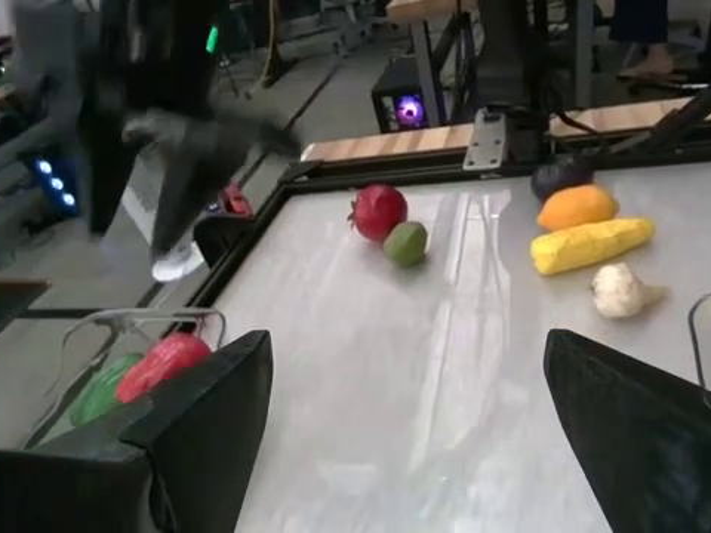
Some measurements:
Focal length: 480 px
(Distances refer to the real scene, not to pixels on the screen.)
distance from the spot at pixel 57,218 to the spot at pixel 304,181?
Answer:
135.9 inches
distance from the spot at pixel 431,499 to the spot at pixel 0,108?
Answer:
158.5 inches
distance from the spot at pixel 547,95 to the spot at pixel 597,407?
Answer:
22.0 inches
